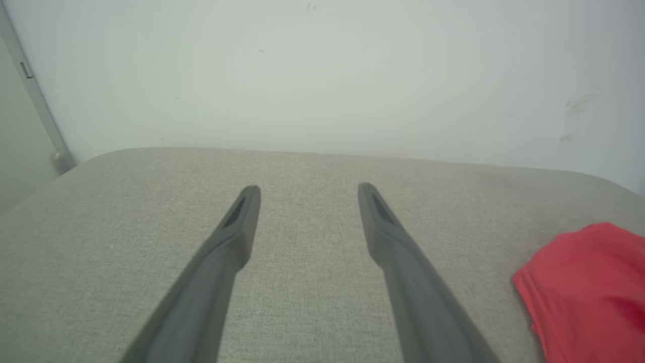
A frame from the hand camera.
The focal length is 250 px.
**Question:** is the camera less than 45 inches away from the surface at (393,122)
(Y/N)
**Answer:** Y

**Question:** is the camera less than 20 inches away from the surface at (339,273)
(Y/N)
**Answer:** Y

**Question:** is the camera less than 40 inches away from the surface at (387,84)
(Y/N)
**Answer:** Y

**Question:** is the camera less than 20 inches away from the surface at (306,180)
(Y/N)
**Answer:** Y

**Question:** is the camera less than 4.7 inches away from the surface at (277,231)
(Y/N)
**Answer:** N

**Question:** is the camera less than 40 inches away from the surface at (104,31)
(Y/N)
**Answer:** Y

